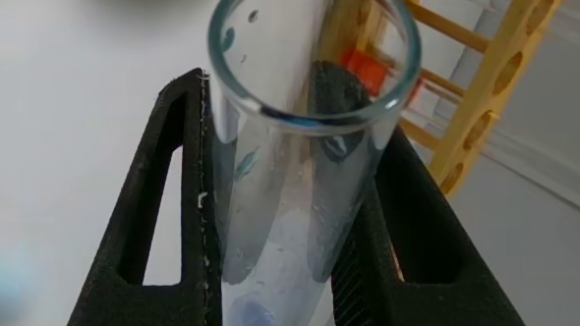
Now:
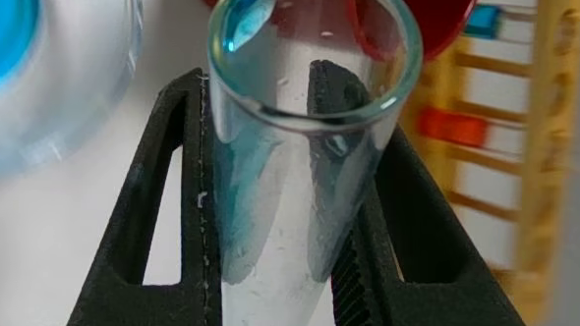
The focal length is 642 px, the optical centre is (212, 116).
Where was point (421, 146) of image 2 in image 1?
hidden
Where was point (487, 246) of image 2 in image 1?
hidden
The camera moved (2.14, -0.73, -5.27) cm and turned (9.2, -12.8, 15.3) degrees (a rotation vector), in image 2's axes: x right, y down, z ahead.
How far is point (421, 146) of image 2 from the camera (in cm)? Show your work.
Match in image 1: hidden, so can't triangulate
Estimated depth ≈ 37.5 cm
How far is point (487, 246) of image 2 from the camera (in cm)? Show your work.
Match in image 1: hidden, so can't triangulate
Estimated depth ≈ 49.6 cm
